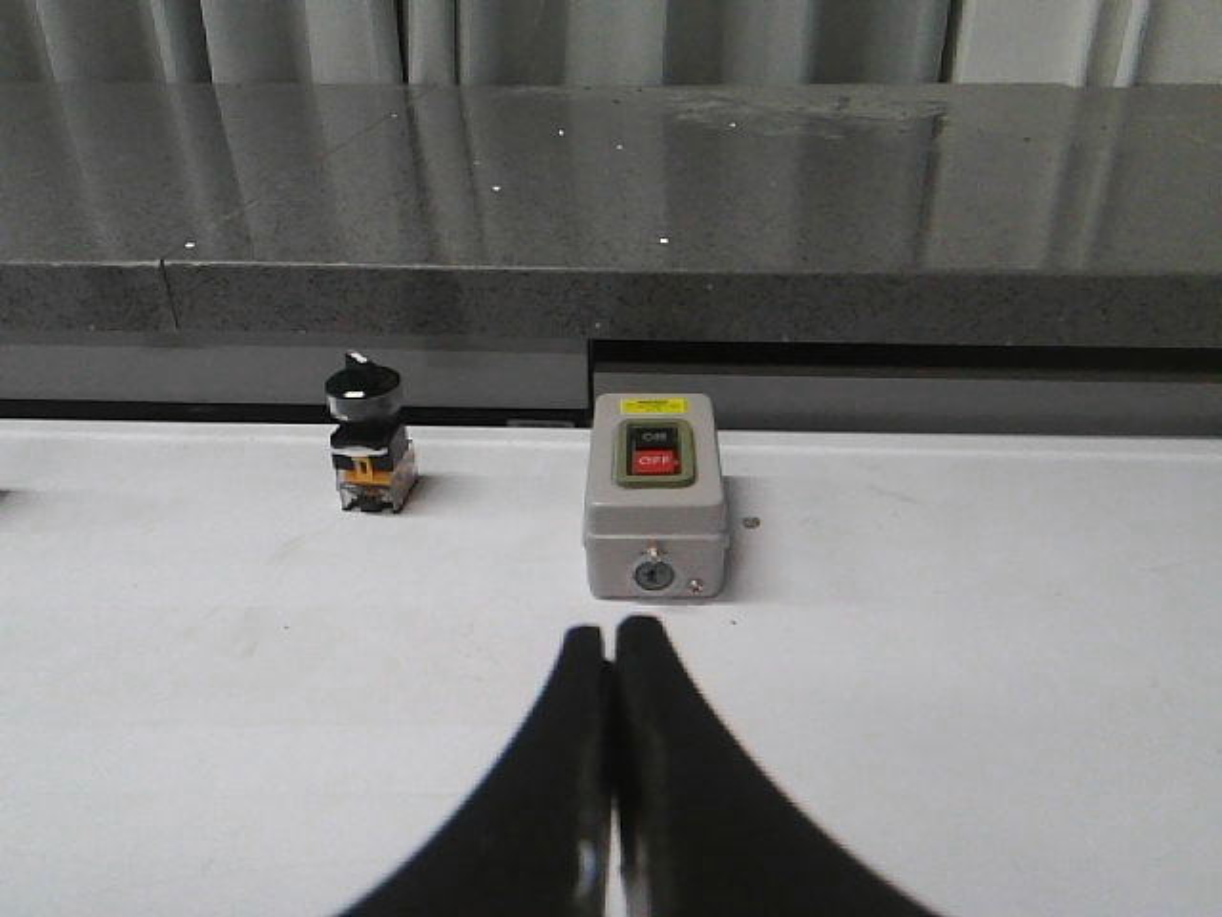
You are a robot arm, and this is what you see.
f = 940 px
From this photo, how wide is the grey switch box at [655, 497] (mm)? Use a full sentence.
From the image, the width of the grey switch box at [655, 497] is estimated at 57 millimeters.
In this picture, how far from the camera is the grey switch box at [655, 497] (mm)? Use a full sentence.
From the lens, the grey switch box at [655, 497] is about 375 millimeters away.
